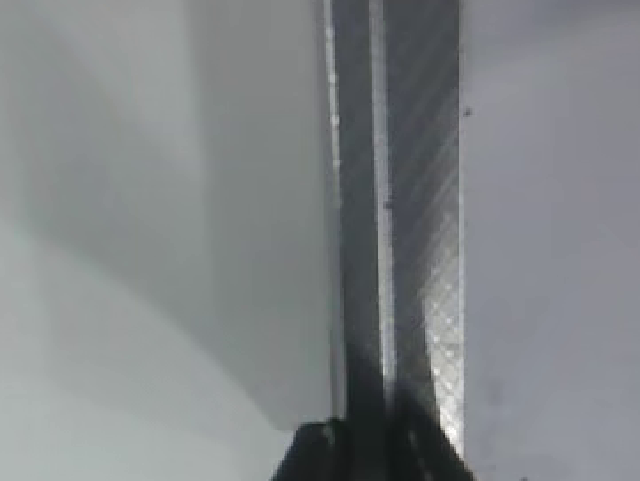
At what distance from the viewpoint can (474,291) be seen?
0.391 ft

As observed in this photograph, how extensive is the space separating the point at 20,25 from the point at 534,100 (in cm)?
6.4

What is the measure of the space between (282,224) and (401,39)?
0.095 ft

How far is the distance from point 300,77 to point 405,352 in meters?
0.039

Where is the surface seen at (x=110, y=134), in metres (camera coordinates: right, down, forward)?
(-0.026, -0.013, 0.112)

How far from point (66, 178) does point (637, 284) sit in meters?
0.079

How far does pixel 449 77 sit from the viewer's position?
0.108 meters

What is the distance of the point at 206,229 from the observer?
0.117 meters

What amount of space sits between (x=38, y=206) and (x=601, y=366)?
82 mm

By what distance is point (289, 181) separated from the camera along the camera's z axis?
0.378 ft

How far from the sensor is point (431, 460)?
0.102 m

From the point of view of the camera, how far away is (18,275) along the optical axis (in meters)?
0.118

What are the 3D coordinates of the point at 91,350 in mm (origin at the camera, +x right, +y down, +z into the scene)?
(-32, 15, 122)

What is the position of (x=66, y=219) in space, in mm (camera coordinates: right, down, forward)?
(-33, -3, 116)

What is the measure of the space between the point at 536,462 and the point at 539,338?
21 mm

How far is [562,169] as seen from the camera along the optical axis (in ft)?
0.376

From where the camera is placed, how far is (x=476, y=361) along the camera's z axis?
0.405 ft

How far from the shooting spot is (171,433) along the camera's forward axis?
0.418 ft
